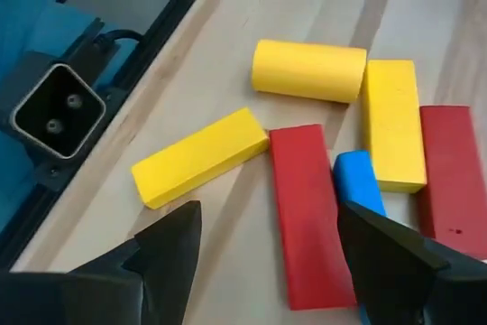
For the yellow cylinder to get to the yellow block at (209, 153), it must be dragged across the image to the left.
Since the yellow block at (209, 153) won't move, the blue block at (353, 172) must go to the left in the image to meet it.
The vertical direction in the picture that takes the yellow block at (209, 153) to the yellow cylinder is up.
